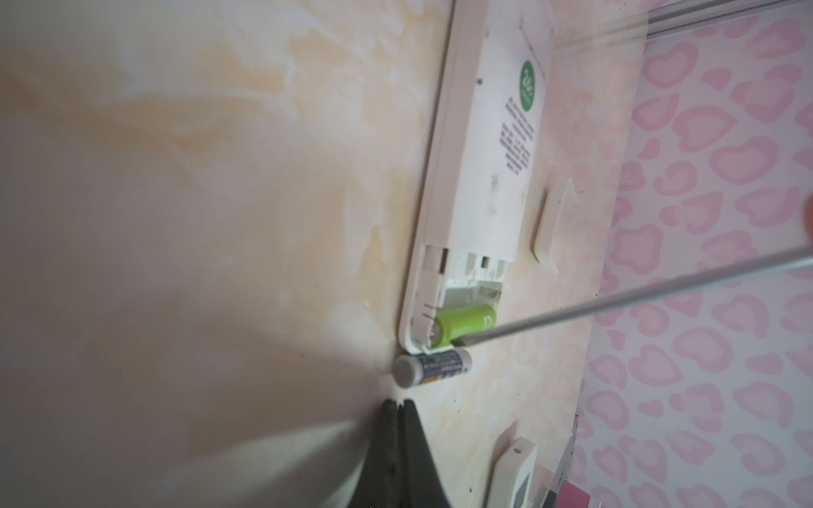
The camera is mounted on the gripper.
(1) Could you estimate how far the face-down remote control is from the gripper's fingertips in each direction? Please give signed x, y, z in cm, where the axes are x right, y up, z backward.
Solution: (2.9, 8.0, 0.5)
